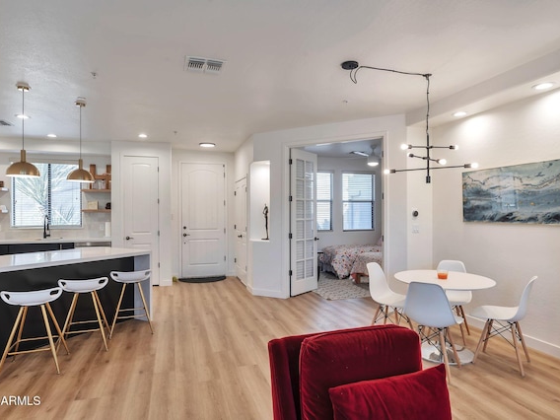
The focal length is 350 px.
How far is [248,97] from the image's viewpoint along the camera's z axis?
154 inches

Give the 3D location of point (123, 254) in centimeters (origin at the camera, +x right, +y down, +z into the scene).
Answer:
(-181, 52, 404)

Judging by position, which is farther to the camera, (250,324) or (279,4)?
(250,324)

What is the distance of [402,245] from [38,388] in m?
4.04

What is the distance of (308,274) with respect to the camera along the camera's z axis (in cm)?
596

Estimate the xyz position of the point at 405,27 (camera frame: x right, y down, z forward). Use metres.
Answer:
(0.89, -1.29, 2.42)

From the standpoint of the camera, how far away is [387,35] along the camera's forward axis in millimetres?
2534

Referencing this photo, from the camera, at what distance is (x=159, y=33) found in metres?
2.52

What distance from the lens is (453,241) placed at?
4.35 metres

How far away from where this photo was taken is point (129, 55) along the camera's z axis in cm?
288

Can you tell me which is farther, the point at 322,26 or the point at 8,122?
the point at 8,122

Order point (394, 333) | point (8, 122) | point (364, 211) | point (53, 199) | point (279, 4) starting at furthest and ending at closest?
point (364, 211), point (53, 199), point (8, 122), point (279, 4), point (394, 333)

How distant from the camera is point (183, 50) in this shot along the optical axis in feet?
9.18

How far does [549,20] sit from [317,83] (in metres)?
1.85

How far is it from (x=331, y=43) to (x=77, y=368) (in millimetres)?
3458

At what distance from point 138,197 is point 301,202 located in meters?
2.97

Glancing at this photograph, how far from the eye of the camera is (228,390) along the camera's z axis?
2670mm

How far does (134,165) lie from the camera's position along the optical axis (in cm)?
631

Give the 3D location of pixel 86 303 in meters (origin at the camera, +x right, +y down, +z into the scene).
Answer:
(-2.18, 1.05, 3.94)

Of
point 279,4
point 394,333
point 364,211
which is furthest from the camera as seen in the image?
point 364,211

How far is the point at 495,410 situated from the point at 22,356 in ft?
13.2

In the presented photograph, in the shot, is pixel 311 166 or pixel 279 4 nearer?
pixel 279 4

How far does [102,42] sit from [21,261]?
7.12 ft
